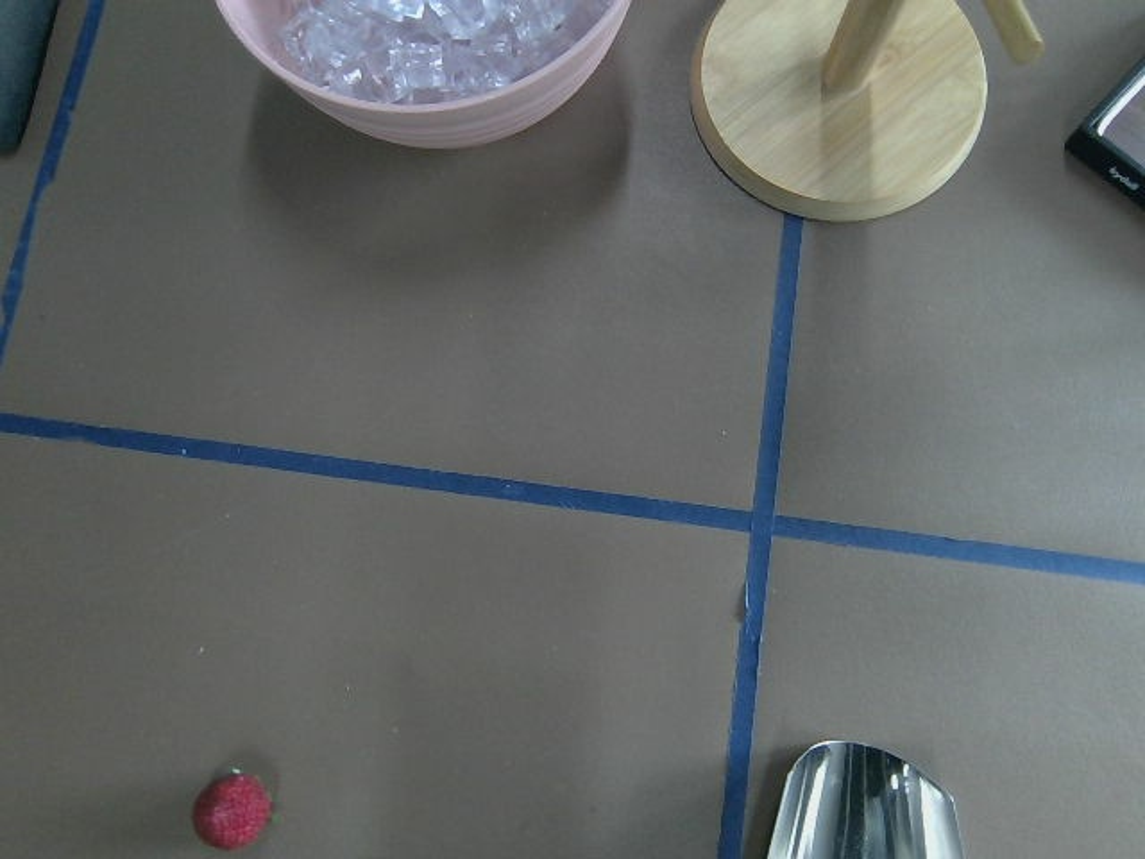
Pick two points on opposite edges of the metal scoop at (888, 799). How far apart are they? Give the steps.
Real size: about 7.4 cm
Edge pixels: (782, 799), (950, 799)
Size in the image = 950 - 782 = 168 px
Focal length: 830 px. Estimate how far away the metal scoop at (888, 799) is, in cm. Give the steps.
Depth = focal length * real size / size in the image = 830 * 7.4 / 168 = 36.6 cm
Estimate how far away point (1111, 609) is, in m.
0.385
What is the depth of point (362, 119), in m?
0.370
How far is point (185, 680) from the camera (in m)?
0.395
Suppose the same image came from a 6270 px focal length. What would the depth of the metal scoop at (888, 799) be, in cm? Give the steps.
Depth = focal length * real size / size in the image = 6270 * 7.4 / 168 = 276.2 cm
